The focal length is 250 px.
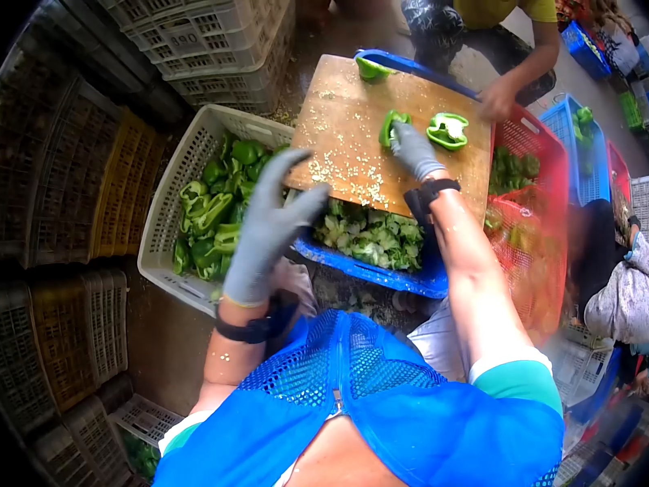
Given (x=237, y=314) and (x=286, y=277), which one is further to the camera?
(x=286, y=277)

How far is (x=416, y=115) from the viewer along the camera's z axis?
493 mm

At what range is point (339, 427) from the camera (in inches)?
7.50

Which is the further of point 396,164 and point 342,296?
point 342,296

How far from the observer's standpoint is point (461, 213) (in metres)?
0.311

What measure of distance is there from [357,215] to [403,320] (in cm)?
40.6

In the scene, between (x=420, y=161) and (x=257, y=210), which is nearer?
(x=257, y=210)

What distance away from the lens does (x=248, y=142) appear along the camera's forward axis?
628mm

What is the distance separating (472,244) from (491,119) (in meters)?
0.471

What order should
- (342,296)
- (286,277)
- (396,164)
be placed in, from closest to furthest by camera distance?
1. (286,277)
2. (396,164)
3. (342,296)

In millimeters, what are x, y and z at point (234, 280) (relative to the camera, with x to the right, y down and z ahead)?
(-95, 39, 249)

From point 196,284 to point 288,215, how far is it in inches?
20.01

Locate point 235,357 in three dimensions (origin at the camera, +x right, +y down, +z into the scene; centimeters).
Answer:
(-10.7, 13.7, 26.3)

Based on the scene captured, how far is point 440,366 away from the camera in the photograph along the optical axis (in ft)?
1.284

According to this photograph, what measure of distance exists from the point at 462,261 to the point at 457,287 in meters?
0.034

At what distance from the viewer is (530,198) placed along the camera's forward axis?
0.602 meters

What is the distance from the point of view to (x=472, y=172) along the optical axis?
494 mm

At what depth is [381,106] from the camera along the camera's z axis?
49.4 centimetres

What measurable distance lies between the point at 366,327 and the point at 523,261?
1.320 feet

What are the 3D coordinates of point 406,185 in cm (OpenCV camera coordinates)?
(17.3, -12.2, 50.0)

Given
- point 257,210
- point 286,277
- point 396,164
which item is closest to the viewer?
point 257,210

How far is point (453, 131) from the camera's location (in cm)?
45.1

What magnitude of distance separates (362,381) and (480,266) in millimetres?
204
